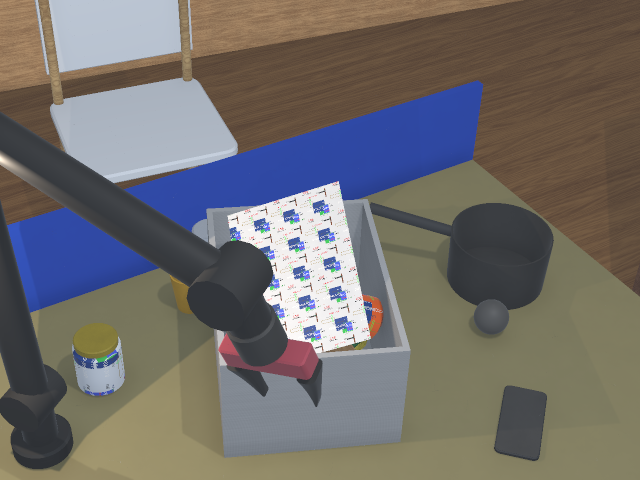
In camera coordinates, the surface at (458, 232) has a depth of two hundred thirteen centimetres.
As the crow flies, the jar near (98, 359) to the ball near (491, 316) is seventy-two centimetres.
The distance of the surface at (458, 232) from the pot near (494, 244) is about eleven centimetres.
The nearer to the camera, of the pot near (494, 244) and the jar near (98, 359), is the jar.
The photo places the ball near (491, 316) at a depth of one hundred ninety-six centimetres.
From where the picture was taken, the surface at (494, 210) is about two hundred fifteen centimetres away.
